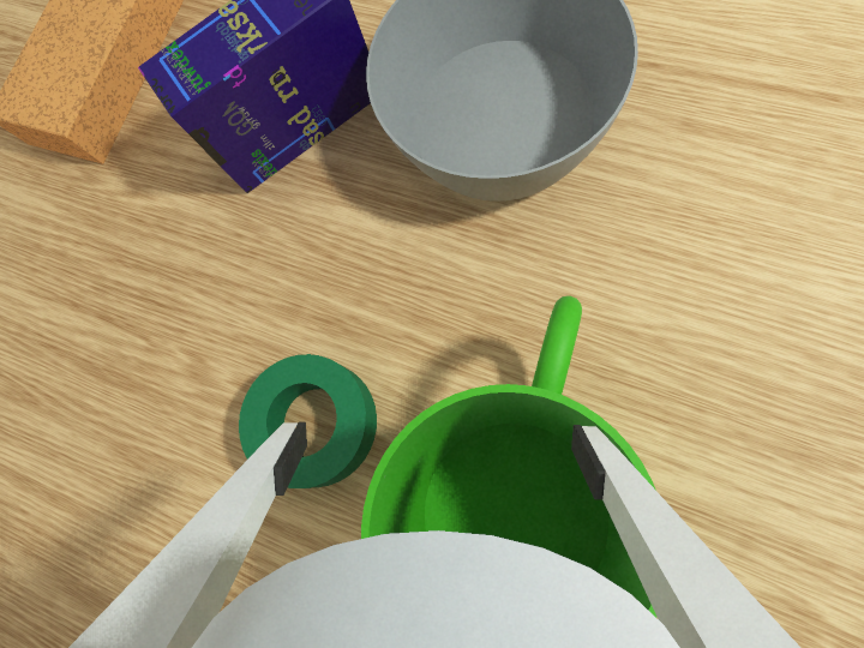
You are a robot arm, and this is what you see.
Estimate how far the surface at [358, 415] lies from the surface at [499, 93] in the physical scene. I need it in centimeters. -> approximately 17.7 cm
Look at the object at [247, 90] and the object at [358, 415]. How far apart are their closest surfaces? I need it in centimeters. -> approximately 10.0 cm
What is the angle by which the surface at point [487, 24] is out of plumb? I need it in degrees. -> approximately 20°
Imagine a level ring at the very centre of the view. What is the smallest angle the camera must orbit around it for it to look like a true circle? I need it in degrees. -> approximately 17°
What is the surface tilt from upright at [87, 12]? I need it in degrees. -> approximately 90°
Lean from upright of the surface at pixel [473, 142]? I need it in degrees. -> approximately 90°
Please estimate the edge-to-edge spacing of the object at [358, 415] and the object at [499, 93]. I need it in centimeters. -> approximately 9.2 cm
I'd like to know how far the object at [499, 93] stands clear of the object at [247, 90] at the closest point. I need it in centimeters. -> approximately 0.8 cm
